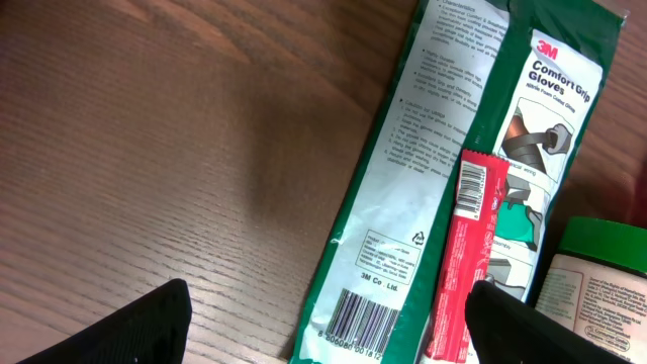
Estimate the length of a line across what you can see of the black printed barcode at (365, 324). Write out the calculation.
Physical span ≈ 3.5 cm
Opposite edges: (335, 312), (390, 334)
Apparent span = √((390 - 335)² + (334 - 312)²) = 59 px
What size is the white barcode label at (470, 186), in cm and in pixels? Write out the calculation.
Physical span ≈ 3.2 cm
Opposite edges: (466, 217), (474, 164)
Apparent span = √((474 - 466)² + (217 - 164)²) = 54 px
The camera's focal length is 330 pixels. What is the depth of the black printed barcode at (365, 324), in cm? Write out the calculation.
Distance = focal length × physical span / apparent span = 330 × 3.5 / 59 = 19.6 cm
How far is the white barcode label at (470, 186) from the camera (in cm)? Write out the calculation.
Distance = focal length × physical span / apparent span = 330 × 3.2 / 54 = 19.6 cm
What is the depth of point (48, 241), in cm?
18.0
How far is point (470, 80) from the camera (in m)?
0.196
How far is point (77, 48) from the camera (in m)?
0.181
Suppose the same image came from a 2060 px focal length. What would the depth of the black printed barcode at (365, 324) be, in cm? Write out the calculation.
Distance = focal length × physical span / apparent span = 2060 × 3.5 / 59 = 122.2 cm
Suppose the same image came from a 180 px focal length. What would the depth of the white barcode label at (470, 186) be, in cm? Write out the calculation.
Distance = focal length × physical span / apparent span = 180 × 3.2 / 54 = 10.7 cm
